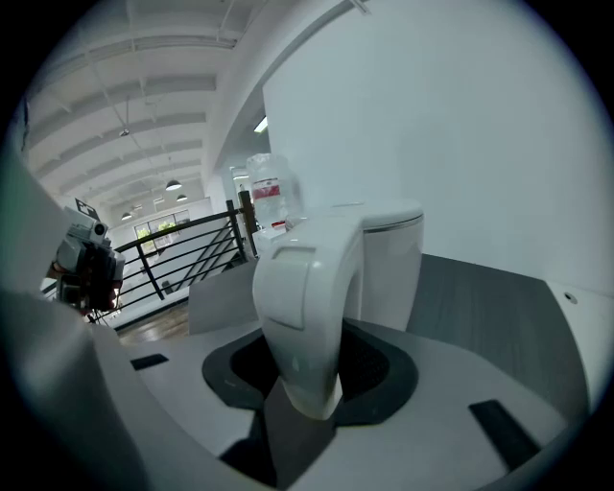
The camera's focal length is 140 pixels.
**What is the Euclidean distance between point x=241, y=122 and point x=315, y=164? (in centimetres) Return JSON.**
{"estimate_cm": 164.6}

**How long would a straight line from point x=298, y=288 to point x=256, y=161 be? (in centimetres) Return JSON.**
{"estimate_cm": 91.1}

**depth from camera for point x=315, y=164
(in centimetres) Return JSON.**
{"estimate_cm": 80.0}

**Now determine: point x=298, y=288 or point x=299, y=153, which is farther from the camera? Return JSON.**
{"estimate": "point x=299, y=153"}

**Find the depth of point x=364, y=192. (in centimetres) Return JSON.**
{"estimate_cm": 63.7}

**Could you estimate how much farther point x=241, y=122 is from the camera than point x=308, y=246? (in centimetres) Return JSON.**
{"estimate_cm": 140.5}

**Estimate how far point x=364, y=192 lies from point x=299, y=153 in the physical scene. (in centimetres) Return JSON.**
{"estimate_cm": 53.3}

